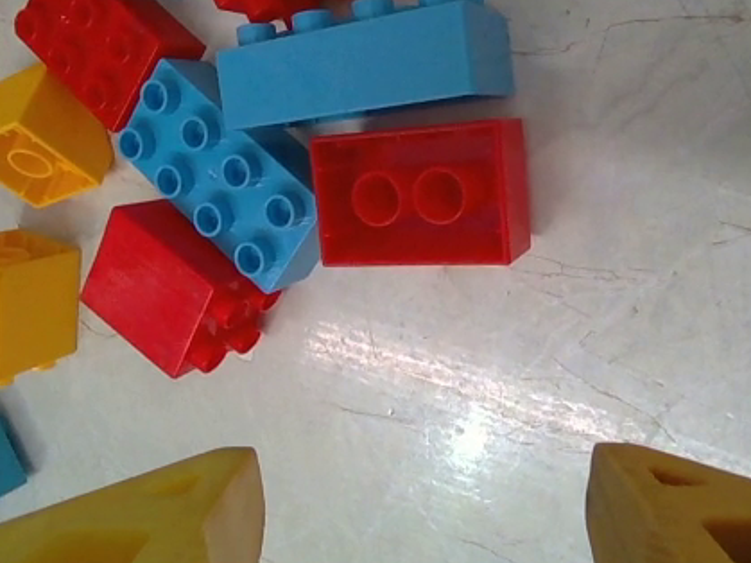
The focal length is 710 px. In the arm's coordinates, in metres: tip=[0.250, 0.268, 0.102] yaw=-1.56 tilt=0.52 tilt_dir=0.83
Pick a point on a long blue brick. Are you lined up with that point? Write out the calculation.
Long blue brick: at (389, 56)
Spot straight below the gripper: (561, 321)
Offset right in the image ~ -0.030 m
Offset up in the image ~ 0.062 m
Image right, in the arm's axes = (cos(yaw), sin(yaw)) = (cos(-1.56), sin(-1.56)) = (0.011, -1.000)
Image up, in the arm's axes = (-sin(yaw), cos(yaw)) = (1.000, 0.011)
Move = offset right * image right + offset up * image up = -0.030 * (0.011, -1.000) + 0.062 * (1.000, 0.011) = (0.062, 0.031) m
New position = tip + move = (0.250, 0.268) + (0.062, 0.031) = (0.312, 0.299) m
Distance to move = sqrt(0.062**2 + 0.031**2) = 0.069 m
Lined up (within 0.02 m)? 0.069 >= 0.02, so no
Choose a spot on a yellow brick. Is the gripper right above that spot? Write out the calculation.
Yellow brick: at (2, 287)
Spot straight below the gripper: (561, 321)
Offset right in the image ~ -0.165 m
Offset up in the image ~ 0.002 m
Image right, in the arm's axes = (cos(yaw), sin(yaw)) = (cos(-1.56), sin(-1.56)) = (0.011, -1.000)
Image up, in the arm's axes = (-sin(yaw), cos(yaw)) = (1.000, 0.011)
Move = offset right * image right + offset up * image up = -0.165 * (0.011, -1.000) + 0.002 * (1.000, 0.011) = (0.000, 0.165) m
New position = tip + move = (0.250, 0.268) + (0.000, 0.165) = (0.250, 0.433) m
Distance to move = sqrt(0.000**2 + 0.165**2) = 0.165 m
Lined up (within 0.02 m)? 0.165 >= 0.02, so no
